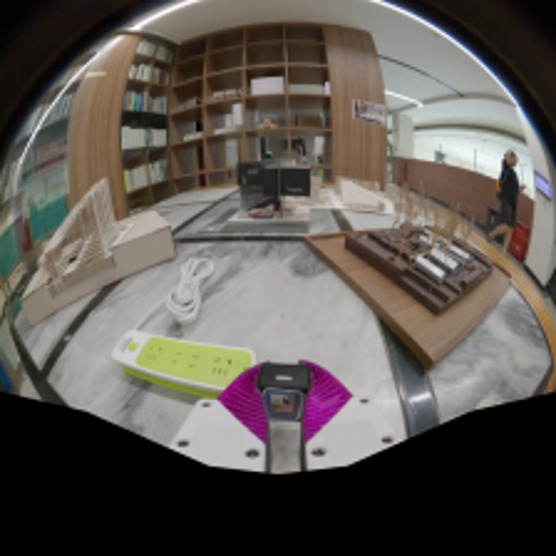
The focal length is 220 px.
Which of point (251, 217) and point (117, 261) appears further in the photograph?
point (251, 217)

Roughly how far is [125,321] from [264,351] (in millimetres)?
260

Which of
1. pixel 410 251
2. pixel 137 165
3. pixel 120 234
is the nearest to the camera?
pixel 410 251

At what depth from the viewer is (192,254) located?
0.535m

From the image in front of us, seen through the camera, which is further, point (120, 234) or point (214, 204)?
point (214, 204)

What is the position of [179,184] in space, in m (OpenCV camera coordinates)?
(-1.484, -1.395, 2.822)

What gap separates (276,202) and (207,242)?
33.6 cm

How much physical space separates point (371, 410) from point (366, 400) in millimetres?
11

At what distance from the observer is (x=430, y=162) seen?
444.9cm

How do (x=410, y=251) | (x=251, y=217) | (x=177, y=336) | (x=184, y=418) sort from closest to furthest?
(x=184, y=418) < (x=177, y=336) < (x=410, y=251) < (x=251, y=217)

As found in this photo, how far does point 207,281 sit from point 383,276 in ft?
1.160

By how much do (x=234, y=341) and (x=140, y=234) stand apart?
0.377m

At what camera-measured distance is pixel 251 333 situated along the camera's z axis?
29.8 centimetres

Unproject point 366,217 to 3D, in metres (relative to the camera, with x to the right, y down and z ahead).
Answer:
(0.352, -0.242, 0.800)

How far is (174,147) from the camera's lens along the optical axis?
2438mm

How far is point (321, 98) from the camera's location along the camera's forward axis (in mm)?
2005

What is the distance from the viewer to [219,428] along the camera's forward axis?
74 mm

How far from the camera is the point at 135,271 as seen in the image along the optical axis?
45.7 cm

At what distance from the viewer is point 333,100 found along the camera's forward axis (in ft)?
6.337

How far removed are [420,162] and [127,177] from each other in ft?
23.579

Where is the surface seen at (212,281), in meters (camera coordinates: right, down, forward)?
(-0.131, 0.008, 0.418)

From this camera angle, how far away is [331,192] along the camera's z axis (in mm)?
1278

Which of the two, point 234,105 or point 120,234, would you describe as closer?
point 120,234
